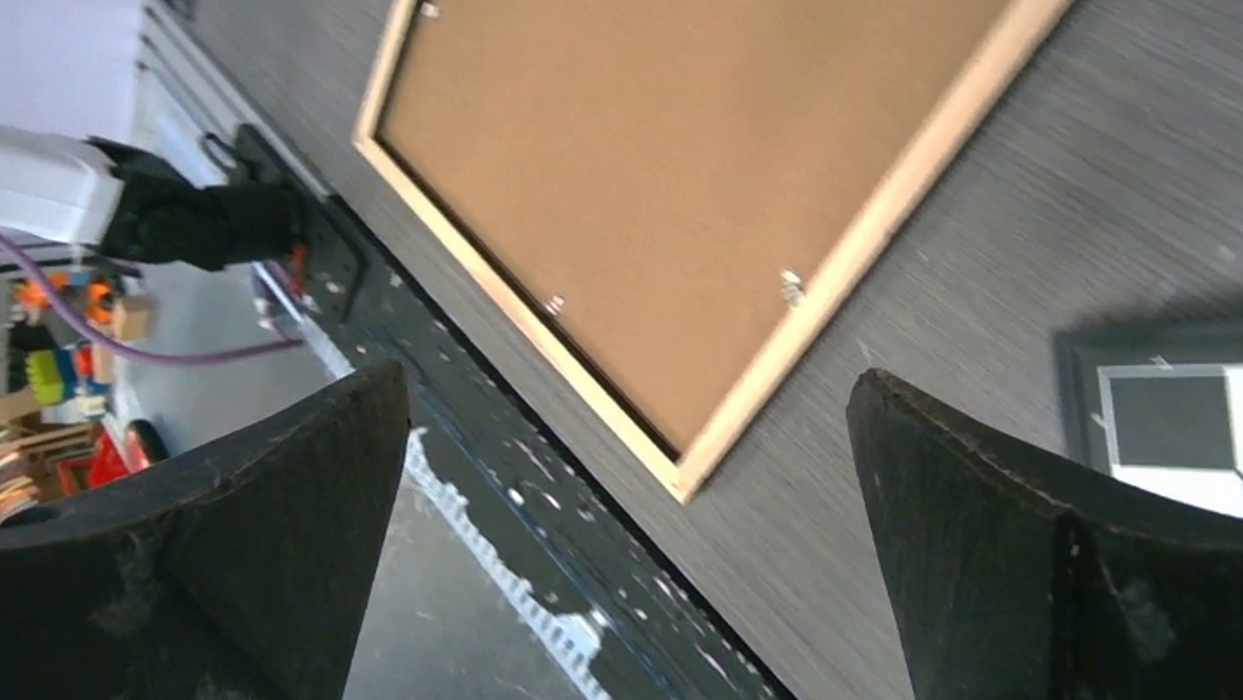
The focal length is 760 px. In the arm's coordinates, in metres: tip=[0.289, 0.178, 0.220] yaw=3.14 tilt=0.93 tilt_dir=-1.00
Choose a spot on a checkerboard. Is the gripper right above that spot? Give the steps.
Checkerboard: pixel (1238, 425)
Where the gripper would land: (924, 278)
Gap right in the picture ~ 0.109 m
Gap up in the picture ~ -0.039 m
Picture right, in the arm's axes = (cos(yaw), sin(yaw)) = (cos(3.14), sin(3.14)) = (-1.000, 0.002)
Picture up, in the arm's axes = (-sin(yaw), cos(yaw)) = (-0.002, -1.000)
Move = gap right * picture right + gap up * picture up = 0.109 * (-1.000, 0.002) + (-0.039) * (-0.002, -1.000) = (-0.109, 0.039) m
Target = tip + move = (0.289, 0.178) + (-0.109, 0.039) = (0.180, 0.217) m
Distance to move = sqrt((-0.109)**2 + 0.039**2) = 0.116 m
Lined up (within 0.02 m)? 0.116 >= 0.02, so no
